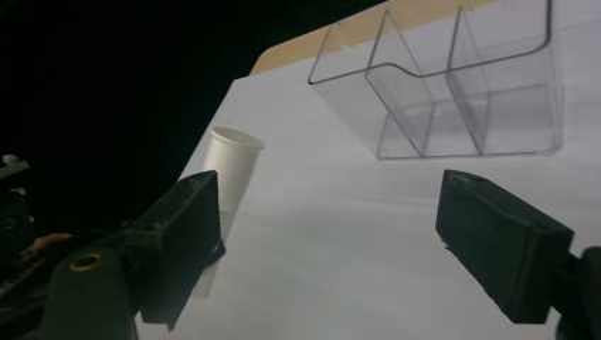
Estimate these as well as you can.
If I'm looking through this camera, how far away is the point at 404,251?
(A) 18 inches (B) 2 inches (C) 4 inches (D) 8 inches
D
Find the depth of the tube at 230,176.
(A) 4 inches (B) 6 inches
B
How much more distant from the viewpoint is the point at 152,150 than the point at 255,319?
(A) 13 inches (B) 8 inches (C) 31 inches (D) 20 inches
C
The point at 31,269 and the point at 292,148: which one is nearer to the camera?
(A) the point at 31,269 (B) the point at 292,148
A
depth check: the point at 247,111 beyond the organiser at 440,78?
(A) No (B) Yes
B
